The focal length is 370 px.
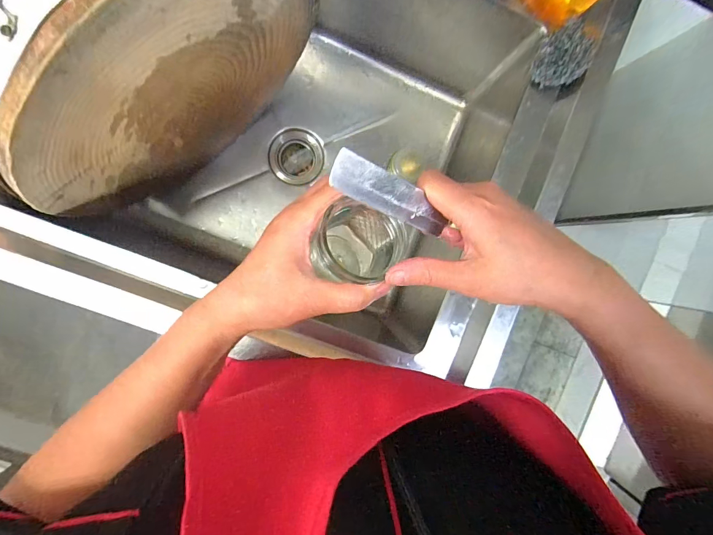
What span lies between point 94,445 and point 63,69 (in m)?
0.297

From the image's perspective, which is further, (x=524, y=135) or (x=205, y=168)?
(x=205, y=168)

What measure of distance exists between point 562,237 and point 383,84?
25.31 inches

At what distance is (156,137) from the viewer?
0.527m

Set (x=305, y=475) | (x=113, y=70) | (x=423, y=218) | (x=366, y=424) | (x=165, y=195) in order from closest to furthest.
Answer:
1. (x=305, y=475)
2. (x=366, y=424)
3. (x=423, y=218)
4. (x=113, y=70)
5. (x=165, y=195)

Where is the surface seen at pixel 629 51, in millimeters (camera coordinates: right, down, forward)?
(475, -375, 640)

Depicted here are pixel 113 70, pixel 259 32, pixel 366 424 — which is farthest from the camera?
pixel 259 32

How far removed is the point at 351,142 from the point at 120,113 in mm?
435

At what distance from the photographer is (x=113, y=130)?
44.0 centimetres

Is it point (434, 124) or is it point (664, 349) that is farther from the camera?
point (434, 124)

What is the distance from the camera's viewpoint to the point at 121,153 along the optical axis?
49.6 centimetres

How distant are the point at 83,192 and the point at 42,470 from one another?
38.3 cm

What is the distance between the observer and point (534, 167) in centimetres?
51.8

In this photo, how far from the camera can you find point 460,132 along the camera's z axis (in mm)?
772

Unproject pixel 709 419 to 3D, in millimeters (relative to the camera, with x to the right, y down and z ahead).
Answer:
(224, 97, 235)

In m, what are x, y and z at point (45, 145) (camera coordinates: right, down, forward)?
(-0.309, -0.121, 0.366)

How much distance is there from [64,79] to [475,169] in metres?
0.538

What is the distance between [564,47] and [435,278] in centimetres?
43.1

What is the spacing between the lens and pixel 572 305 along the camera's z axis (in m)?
0.236

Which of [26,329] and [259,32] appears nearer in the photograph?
[259,32]

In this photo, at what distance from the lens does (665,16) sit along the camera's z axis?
1.934 feet

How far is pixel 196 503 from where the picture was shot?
0.495 ft

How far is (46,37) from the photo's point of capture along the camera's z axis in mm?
284
